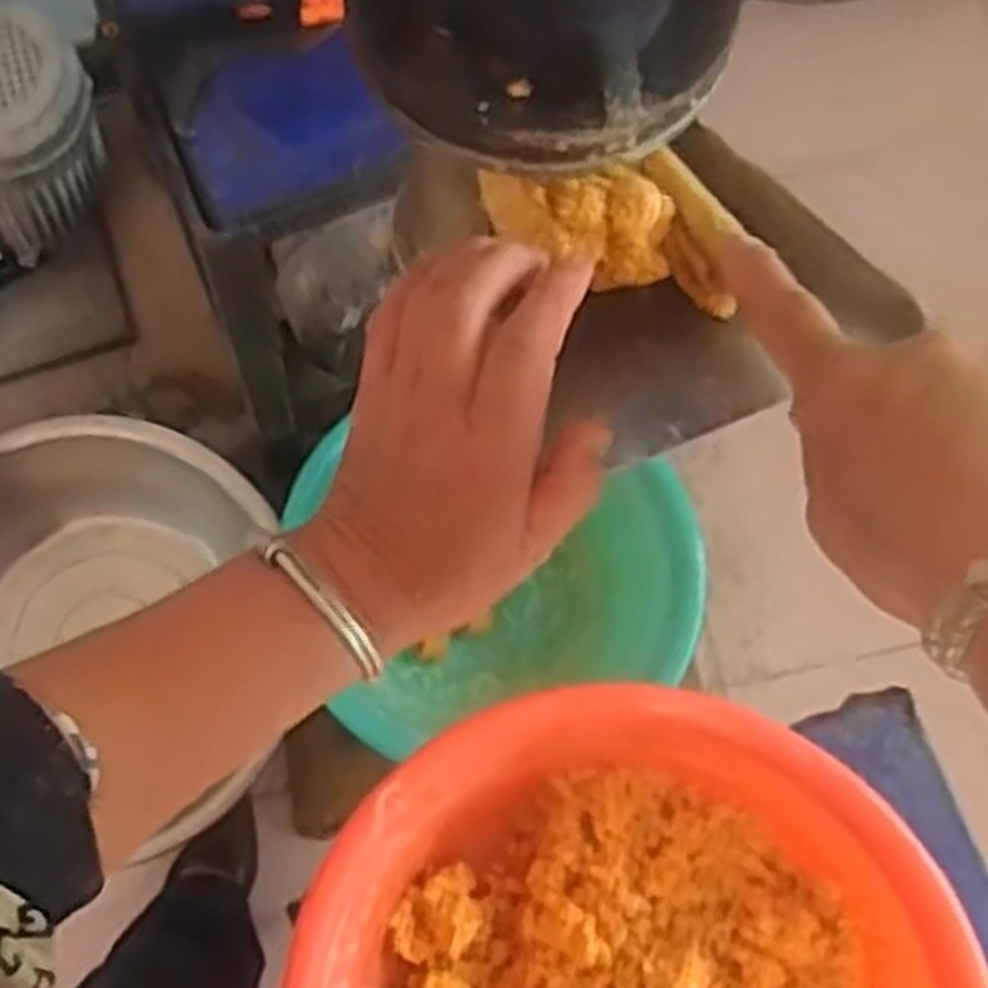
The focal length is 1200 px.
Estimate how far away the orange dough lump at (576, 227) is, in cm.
44.2
